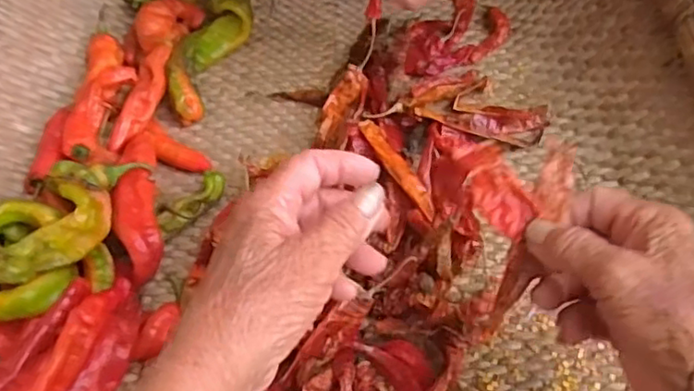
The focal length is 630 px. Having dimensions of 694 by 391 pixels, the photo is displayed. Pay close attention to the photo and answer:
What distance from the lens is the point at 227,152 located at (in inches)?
20.25

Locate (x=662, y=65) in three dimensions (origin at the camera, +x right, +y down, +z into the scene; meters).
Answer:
(0.238, -0.098, 0.455)

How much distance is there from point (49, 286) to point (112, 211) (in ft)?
0.205

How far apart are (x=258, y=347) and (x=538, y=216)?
0.482 feet

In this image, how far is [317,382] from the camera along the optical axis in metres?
0.371

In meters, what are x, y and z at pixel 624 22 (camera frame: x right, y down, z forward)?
(0.225, -0.140, 0.489)

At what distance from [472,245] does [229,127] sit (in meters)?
0.233

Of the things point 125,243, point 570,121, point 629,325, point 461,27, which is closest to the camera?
point 629,325

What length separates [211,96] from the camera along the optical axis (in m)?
0.559

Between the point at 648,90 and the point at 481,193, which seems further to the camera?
the point at 648,90

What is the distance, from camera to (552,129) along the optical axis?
0.496 m

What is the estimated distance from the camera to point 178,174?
1.688 ft

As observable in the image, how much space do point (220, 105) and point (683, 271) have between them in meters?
0.405

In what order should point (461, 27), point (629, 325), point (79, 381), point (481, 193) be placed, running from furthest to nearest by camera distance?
point (461, 27)
point (79, 381)
point (481, 193)
point (629, 325)

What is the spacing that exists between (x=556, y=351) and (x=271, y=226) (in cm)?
21.2

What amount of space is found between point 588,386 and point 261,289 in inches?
8.76

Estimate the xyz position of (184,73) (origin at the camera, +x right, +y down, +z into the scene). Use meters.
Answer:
(-0.136, -0.103, 0.539)

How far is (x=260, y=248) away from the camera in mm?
277

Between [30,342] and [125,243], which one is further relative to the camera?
[125,243]

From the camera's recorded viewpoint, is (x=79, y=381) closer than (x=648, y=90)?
Yes

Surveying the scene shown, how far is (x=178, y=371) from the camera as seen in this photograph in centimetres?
25.3

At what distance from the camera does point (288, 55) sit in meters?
0.585

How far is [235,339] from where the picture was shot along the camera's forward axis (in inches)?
10.16
